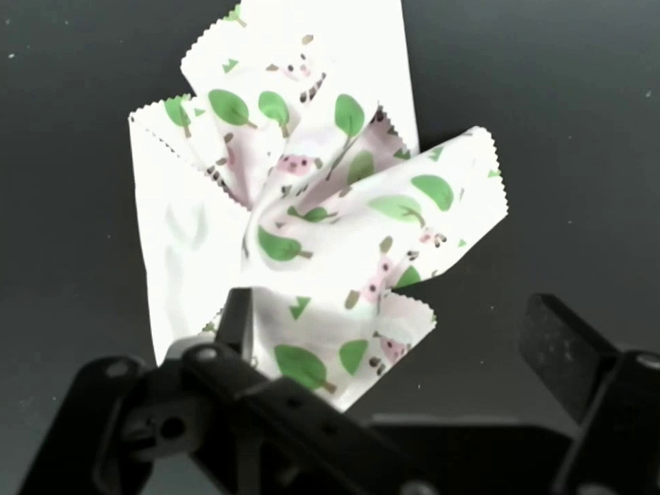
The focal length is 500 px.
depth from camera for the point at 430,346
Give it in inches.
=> 10
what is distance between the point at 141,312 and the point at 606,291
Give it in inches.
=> 9
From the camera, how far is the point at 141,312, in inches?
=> 10
